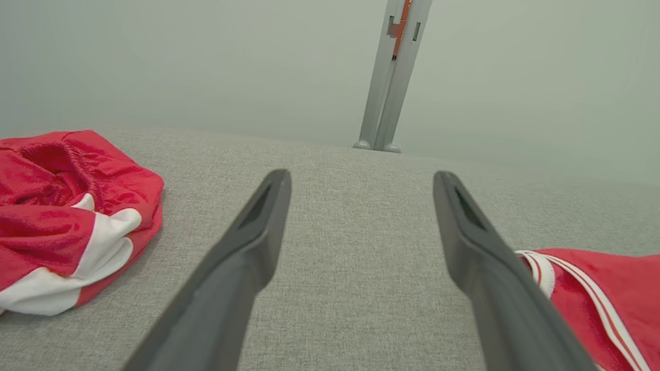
(1) Depth estimate for pixel (212, 26), please. (Unit: millimetres) Tell me briefly.
Solution: It's about 639 mm away.
(2) What distance separates pixel (292, 54) from the camera? (Unit: millimetres) Tell me briefly.
Solution: It's about 674 mm away.
(3) Farther one, pixel (507, 353) or pixel (53, 20)? Tell me briefly.
Solution: Pixel (53, 20) sits farther back.
